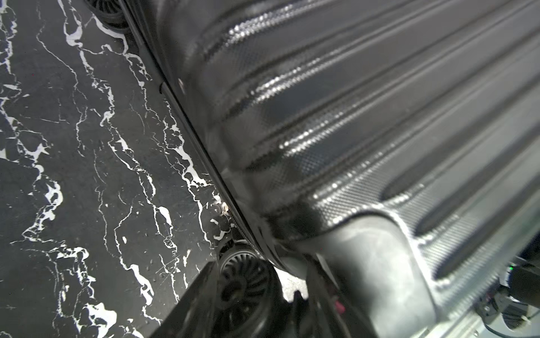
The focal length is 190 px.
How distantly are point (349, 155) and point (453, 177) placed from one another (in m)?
0.05

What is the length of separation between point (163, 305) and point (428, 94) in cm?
32.4

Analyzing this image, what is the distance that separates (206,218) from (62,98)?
0.22m

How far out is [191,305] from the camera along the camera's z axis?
6.6cm

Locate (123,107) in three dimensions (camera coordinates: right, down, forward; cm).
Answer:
(-18.4, -7.0, 24.6)

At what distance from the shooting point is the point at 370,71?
7.5cm

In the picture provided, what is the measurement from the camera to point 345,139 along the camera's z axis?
7.2 cm

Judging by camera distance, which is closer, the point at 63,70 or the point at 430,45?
the point at 430,45

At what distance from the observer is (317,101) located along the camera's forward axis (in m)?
0.07

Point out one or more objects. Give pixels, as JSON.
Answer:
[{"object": "spinner wheel", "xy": [242, 280]}]

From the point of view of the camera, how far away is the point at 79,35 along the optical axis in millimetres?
239

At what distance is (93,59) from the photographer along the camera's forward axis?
0.24 metres

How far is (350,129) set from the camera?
7.2 cm

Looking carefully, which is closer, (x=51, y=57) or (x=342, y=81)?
(x=342, y=81)

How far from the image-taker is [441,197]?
0.08m

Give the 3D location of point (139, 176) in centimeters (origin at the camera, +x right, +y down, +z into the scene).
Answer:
(-16.3, 1.4, 24.6)

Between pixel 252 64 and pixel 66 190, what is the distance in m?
0.29
